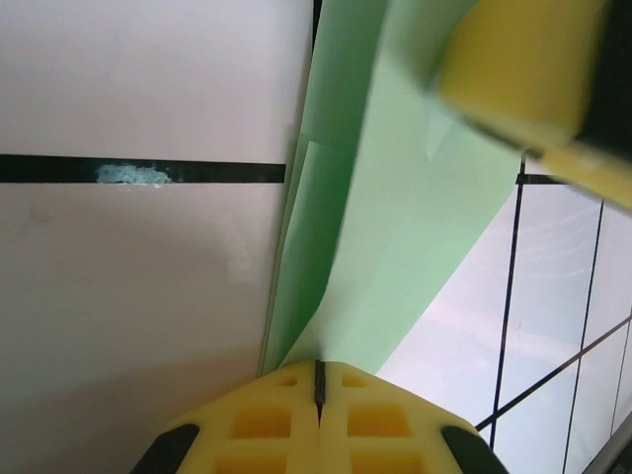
How far must the jaws travel forward to reach the level of the light green paper at [395, 247]? 2.6 cm
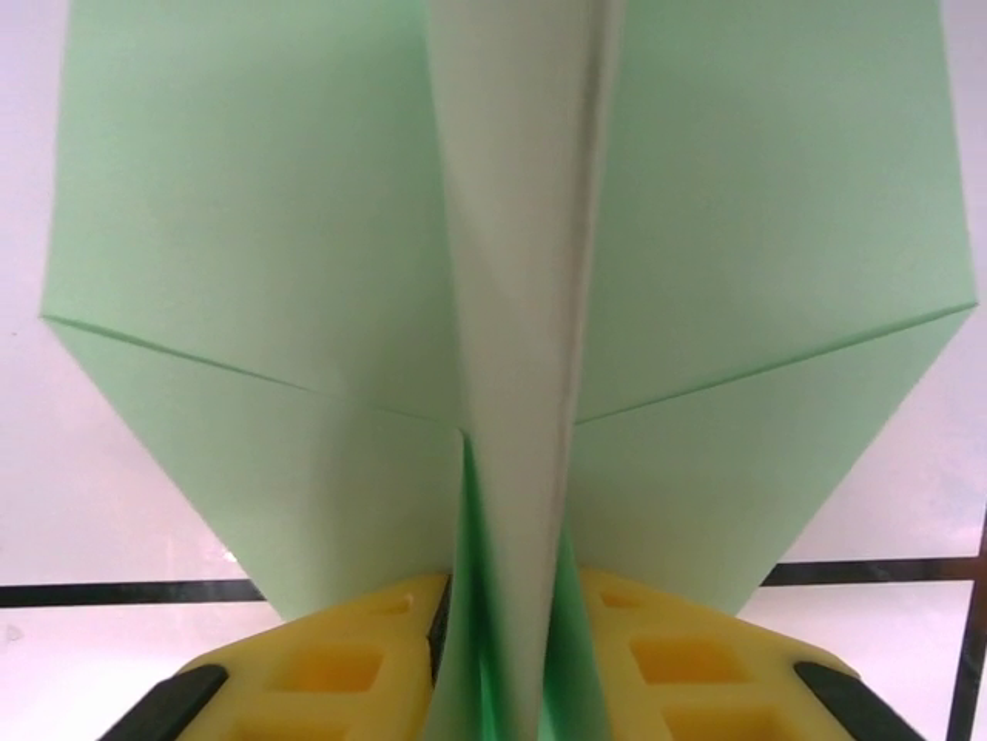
How far must the jaws travel forward to reach the level of the green paper plane at [310, 232]? 1.3 cm
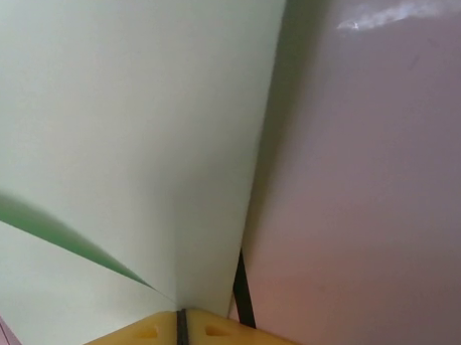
How far must the jaws travel forward to reach the level of the sheet at [97, 120]? 1.1 cm
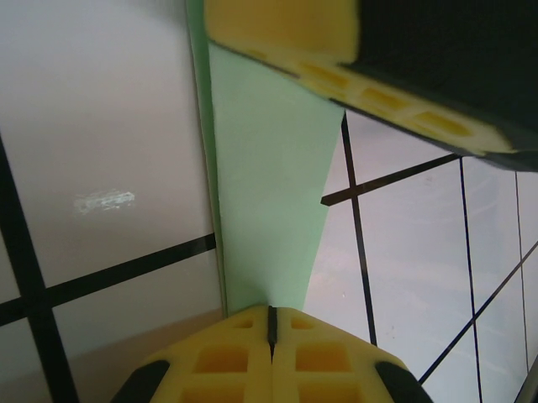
How far must the jaws travel forward to reach the level of the green paper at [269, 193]? 2.0 cm
